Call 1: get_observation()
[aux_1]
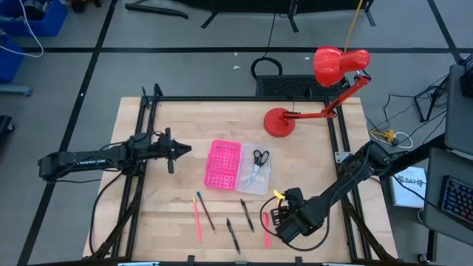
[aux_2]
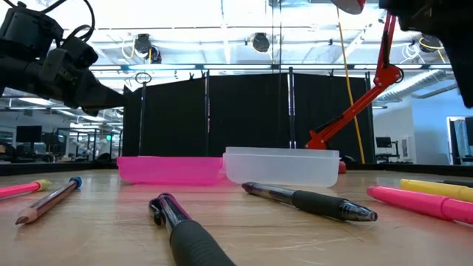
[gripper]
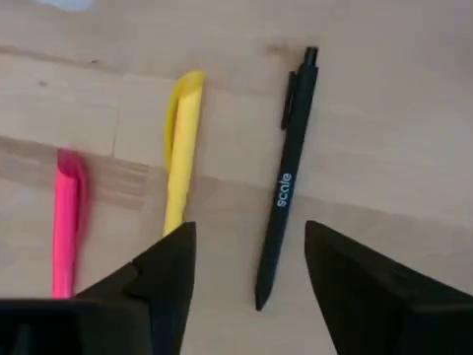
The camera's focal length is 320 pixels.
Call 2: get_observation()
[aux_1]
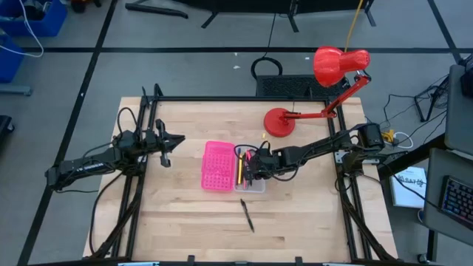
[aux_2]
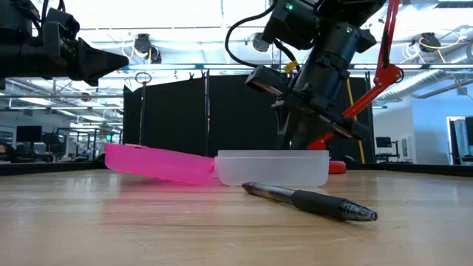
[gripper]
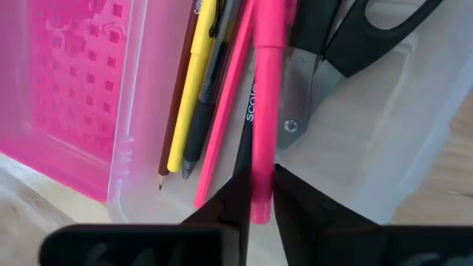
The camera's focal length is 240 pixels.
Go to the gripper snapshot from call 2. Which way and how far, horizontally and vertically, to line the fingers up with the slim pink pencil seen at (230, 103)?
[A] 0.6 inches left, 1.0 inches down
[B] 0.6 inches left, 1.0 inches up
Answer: B
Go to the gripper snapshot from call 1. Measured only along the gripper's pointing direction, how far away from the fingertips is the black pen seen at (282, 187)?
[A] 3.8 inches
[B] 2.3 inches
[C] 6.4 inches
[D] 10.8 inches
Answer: B
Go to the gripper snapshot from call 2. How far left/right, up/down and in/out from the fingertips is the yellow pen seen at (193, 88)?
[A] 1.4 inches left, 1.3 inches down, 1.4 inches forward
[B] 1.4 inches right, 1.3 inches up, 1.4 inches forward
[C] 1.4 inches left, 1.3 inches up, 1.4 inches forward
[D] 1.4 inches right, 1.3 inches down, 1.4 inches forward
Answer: C
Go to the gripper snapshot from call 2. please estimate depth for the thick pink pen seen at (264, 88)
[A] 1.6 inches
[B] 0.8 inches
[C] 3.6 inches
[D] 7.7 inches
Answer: C
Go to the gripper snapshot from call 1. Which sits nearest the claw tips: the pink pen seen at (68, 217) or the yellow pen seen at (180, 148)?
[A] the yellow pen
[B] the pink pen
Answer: A
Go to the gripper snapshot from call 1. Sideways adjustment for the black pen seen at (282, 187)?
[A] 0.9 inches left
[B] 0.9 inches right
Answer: B
